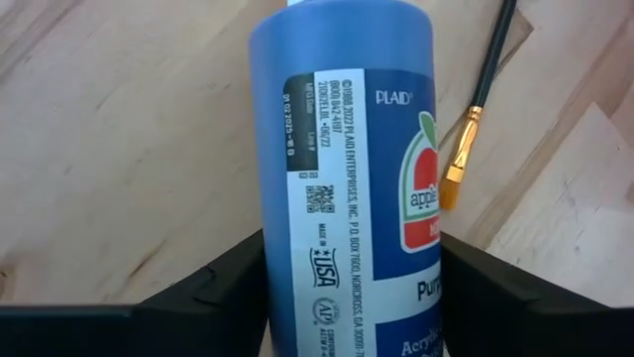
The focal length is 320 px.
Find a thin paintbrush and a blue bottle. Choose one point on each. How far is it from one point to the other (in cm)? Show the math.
Thin paintbrush: at (452, 179), depth ≈ 12.2 cm
Blue bottle: at (342, 55), depth ≈ 6.6 cm
Offset across the image ≈ 5.3 cm
Depth offset = 12.2 - 6.6 = 5.6 cm
Straight-line distance = √(offset across the image² + depth offset²) = √(5.3² + 5.6²) = 7.7 cm
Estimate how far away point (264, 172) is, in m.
0.077
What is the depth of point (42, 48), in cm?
9.1
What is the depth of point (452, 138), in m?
0.124
